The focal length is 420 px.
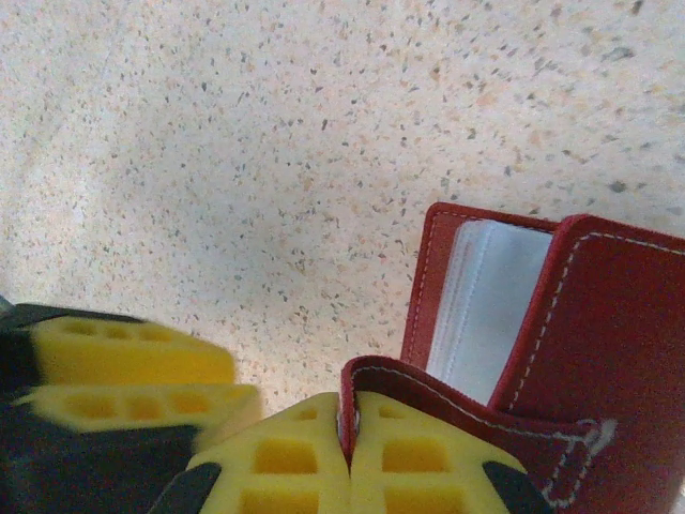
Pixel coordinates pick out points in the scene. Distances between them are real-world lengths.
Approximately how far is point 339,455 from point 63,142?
293mm

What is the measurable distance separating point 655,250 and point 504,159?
58mm

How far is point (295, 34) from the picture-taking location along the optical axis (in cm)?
17.0

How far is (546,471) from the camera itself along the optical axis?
0.10 metres

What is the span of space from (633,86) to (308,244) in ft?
0.40

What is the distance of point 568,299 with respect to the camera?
0.09 metres

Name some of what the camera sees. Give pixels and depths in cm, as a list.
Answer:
- card holder (612, 322): 9.1 cm

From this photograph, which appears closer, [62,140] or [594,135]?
[594,135]

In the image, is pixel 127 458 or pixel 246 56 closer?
pixel 127 458

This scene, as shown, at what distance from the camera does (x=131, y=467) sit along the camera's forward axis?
0.287 ft

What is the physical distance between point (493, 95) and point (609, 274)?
74 mm

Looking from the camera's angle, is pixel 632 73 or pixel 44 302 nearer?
pixel 632 73

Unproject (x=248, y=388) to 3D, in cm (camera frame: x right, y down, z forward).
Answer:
(-3.0, 3.9, 13.0)

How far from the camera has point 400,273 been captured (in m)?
0.16

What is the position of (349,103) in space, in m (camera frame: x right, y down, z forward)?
(0.002, -0.061, 0.161)

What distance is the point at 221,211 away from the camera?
7.94 inches

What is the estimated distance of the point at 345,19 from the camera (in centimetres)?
15.8

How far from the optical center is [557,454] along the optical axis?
0.320ft
